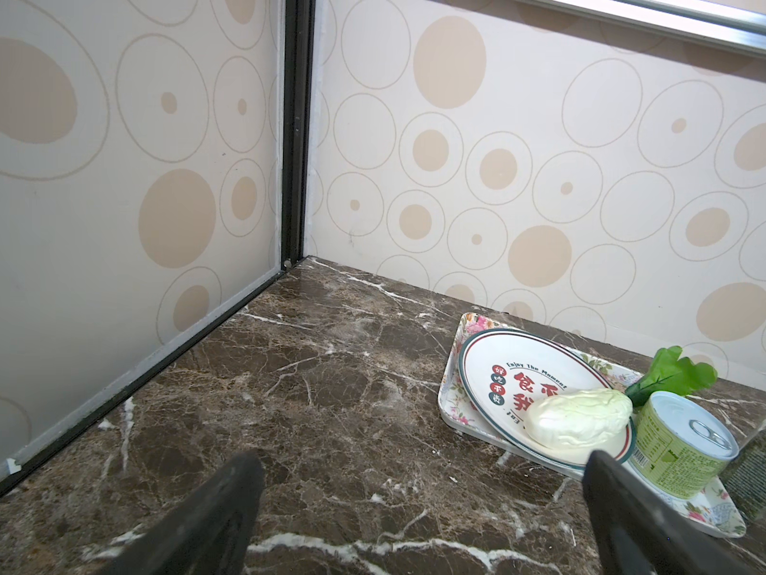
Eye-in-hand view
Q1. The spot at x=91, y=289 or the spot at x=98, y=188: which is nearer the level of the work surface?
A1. The spot at x=91, y=289.

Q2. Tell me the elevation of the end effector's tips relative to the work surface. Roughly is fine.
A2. 7 inches.

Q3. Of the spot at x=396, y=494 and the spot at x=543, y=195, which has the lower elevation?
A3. The spot at x=396, y=494.

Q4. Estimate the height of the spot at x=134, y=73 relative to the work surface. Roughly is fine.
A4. 9 inches.

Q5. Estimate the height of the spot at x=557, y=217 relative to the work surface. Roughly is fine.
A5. 6 inches.

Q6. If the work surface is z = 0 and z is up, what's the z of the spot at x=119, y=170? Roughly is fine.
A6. 6 inches.

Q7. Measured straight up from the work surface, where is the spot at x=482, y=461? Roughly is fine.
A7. 0 inches.

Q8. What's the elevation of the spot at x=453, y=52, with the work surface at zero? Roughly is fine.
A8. 13 inches.

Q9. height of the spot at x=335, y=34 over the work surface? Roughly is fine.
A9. 13 inches.

